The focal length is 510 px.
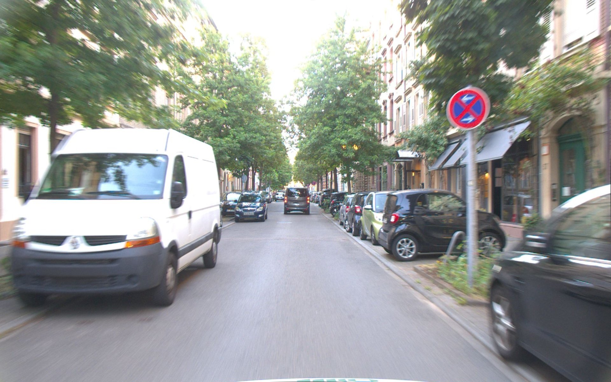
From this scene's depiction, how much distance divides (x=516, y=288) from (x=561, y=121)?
33.1ft

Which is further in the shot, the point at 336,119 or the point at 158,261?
the point at 336,119

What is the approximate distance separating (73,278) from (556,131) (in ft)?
40.1

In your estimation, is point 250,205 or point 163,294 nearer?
point 163,294

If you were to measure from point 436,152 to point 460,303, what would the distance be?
52.1ft

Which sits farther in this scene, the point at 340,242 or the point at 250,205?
the point at 250,205

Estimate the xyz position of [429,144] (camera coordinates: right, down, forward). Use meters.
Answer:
(5.26, -1.84, 22.78)

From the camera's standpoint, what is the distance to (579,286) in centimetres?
352

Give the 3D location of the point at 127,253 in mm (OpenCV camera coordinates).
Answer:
(-2216, 761, 6225)

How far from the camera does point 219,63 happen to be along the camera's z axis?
33.5 ft

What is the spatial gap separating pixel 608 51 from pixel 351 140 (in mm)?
16504

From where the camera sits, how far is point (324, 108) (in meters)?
27.2

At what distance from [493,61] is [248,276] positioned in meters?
5.44

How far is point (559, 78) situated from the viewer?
10.9 m

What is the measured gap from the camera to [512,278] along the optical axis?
4.54 metres

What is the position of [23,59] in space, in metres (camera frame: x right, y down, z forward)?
(-4.33, -1.85, 7.75)

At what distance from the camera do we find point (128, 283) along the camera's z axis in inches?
247

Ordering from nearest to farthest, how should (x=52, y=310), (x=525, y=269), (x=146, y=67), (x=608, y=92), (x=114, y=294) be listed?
(x=525, y=269), (x=114, y=294), (x=52, y=310), (x=146, y=67), (x=608, y=92)

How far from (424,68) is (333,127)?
19.4 metres

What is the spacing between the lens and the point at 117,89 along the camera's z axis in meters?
9.19

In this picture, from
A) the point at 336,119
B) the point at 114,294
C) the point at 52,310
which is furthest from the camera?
the point at 336,119

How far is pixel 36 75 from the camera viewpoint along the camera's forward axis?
7826 mm

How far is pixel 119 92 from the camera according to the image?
906 cm
